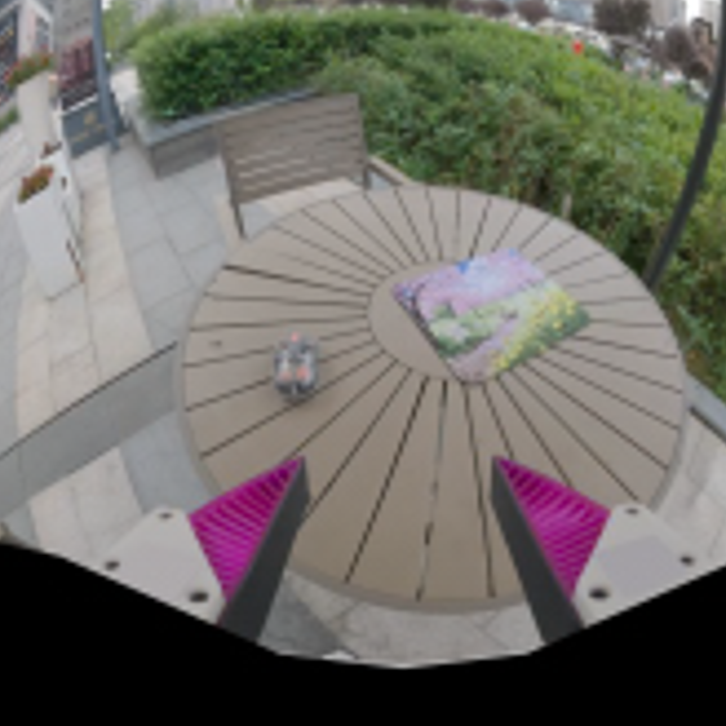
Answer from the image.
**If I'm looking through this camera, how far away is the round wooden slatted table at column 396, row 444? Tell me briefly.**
About 0.45 meters from the camera.

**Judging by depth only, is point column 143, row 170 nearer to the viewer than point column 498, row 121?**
no

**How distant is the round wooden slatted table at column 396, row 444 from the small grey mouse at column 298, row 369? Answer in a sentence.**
I get 0.15 meters.

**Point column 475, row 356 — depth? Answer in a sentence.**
The depth is 0.53 meters.

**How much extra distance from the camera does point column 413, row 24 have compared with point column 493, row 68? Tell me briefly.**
by 0.65 meters

